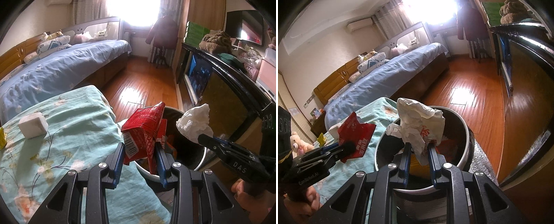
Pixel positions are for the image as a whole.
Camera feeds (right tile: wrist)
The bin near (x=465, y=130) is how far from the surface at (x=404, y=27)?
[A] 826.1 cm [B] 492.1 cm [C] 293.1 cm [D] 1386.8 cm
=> C
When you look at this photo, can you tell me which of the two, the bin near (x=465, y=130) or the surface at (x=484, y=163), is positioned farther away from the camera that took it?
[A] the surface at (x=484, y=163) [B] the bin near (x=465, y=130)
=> A
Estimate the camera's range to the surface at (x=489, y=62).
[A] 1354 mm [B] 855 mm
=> A
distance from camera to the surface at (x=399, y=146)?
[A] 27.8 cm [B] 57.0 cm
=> A
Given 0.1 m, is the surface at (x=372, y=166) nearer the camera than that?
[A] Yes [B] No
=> B
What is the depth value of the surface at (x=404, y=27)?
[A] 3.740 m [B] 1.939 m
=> B
